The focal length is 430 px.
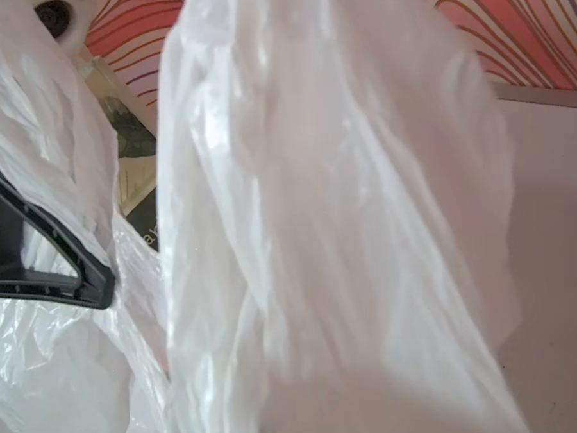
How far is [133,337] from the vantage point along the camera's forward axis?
0.531ft

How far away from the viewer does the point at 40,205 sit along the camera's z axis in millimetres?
147

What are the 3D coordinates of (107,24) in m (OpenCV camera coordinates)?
(-0.302, -0.299, 0.674)

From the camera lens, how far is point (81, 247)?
15.9 cm

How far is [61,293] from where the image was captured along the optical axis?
0.549 feet

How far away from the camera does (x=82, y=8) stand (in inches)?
6.55

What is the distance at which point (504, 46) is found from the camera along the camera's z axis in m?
0.472

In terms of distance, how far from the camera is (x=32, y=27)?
121 mm

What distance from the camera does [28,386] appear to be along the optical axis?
18.2cm

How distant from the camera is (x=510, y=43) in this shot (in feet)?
1.533
